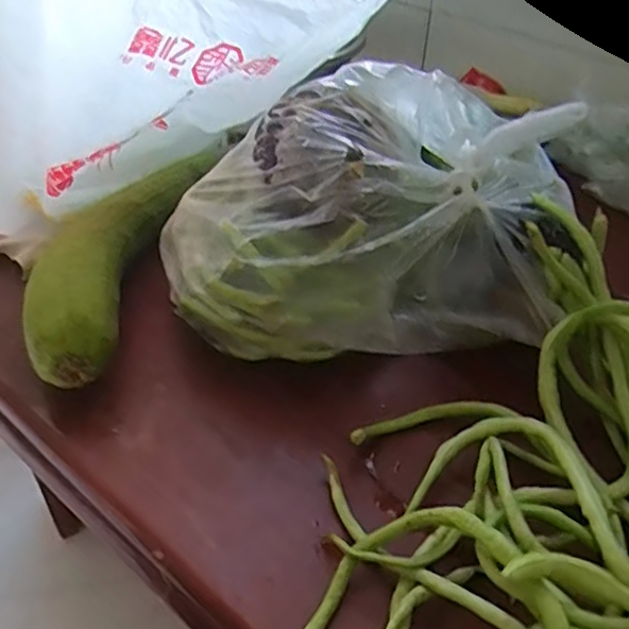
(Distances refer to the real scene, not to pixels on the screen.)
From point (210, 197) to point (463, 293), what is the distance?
0.676 ft

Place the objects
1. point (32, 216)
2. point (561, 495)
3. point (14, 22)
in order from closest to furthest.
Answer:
1. point (561, 495)
2. point (14, 22)
3. point (32, 216)

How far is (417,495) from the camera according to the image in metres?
0.39

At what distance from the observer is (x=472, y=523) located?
1.074 ft

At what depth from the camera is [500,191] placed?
47.2cm

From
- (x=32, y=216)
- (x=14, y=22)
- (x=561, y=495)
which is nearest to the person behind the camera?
(x=561, y=495)

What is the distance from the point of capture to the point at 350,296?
431 millimetres

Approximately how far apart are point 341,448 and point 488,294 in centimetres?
14.6

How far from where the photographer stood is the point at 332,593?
347 mm

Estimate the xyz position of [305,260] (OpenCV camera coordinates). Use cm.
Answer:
(-0.6, -3.5, 42.5)

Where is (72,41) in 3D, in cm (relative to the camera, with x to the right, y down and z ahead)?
(-15.1, -17.0, 40.6)

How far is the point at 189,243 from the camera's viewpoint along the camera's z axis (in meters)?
0.47

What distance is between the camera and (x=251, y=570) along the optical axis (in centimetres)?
36.7

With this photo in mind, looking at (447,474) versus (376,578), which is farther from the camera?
(447,474)

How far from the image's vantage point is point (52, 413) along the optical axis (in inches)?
17.30

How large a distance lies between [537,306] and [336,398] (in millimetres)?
150

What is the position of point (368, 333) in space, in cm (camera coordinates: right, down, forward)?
(3.6, 1.3, 44.3)

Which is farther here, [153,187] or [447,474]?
[153,187]

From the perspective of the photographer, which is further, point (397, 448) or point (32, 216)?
point (32, 216)

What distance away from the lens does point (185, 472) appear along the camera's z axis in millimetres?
407

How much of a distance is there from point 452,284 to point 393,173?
86 millimetres

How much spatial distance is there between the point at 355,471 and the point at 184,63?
296mm

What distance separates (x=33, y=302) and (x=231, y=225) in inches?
5.65
